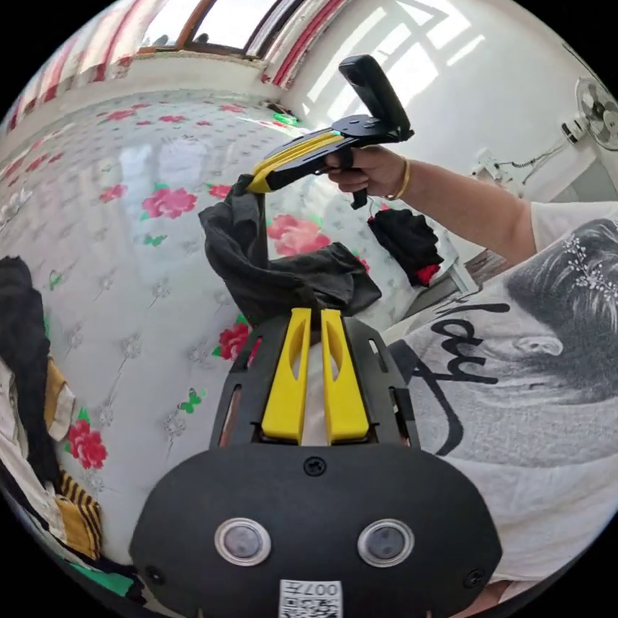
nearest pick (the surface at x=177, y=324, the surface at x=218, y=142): surface at x=177, y=324
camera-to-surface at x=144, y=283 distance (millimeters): 283
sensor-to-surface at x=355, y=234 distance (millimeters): 682
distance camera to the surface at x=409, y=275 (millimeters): 715
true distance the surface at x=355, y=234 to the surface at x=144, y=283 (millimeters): 639
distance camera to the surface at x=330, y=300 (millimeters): 436
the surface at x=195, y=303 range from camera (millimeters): 315
